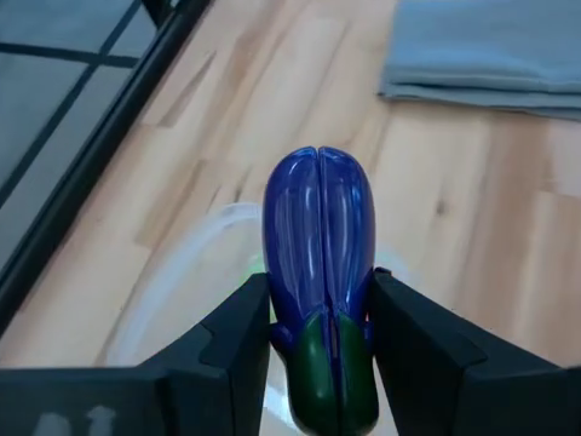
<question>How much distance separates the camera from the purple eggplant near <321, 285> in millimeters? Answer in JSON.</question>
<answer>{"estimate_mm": 94}</answer>
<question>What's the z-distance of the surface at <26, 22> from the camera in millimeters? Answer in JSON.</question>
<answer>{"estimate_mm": 2318}</answer>
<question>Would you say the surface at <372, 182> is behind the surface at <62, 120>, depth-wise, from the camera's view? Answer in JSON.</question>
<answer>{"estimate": false}</answer>
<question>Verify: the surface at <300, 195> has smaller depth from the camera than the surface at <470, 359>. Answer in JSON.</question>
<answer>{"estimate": false}</answer>
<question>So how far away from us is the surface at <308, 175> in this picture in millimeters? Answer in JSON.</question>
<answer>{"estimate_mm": 104}</answer>
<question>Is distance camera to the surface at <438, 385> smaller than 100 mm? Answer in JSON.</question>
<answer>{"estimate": true}</answer>
